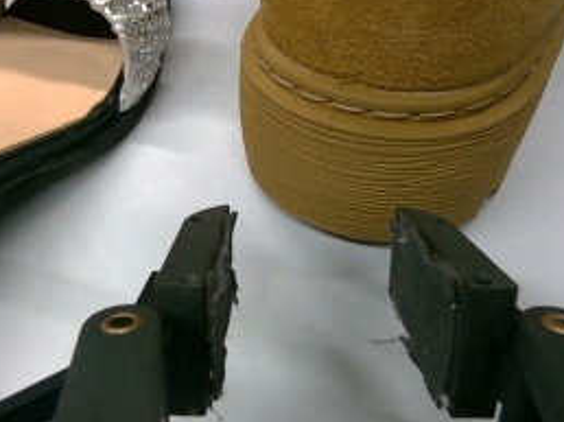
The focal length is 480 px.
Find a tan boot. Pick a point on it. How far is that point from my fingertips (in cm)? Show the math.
Where the fingertips would meet: at (307, 241), depth ≈ 11.2 cm
Tan boot: at (401, 42), depth ≈ 9.9 cm
Ahead = object depth − fingertip depth = 9.9 − 11.2 = -1.3 cm
Right of the fingertips ≈ 1.8 cm
Down from the fingertips ≈ -4.2 cm
Straight-line distance = √(ahead² + right² + down²) = √((-1.3)² + 1.8² + (-4.2)²) = 4.8 cm
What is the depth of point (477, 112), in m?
0.110
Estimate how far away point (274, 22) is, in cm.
11.7
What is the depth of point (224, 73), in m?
0.195
